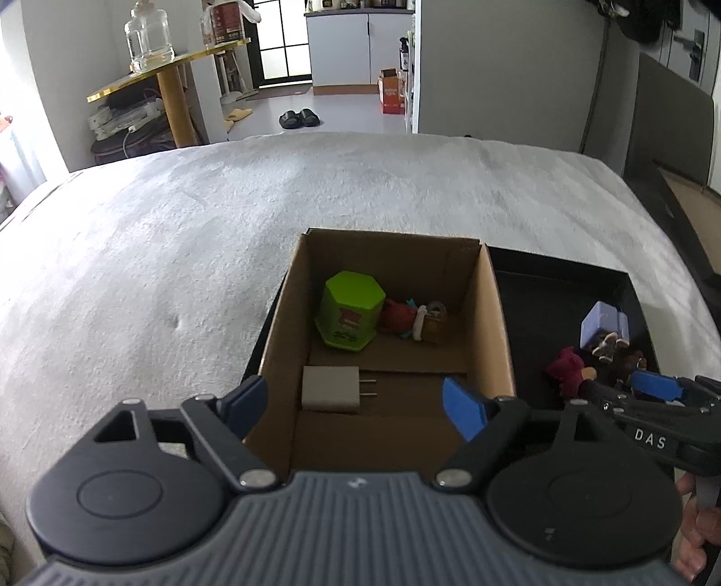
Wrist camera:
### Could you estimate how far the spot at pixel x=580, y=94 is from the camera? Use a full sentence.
The estimated depth of the spot at pixel x=580, y=94 from the camera is 1.151 m.

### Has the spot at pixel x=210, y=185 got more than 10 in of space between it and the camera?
yes

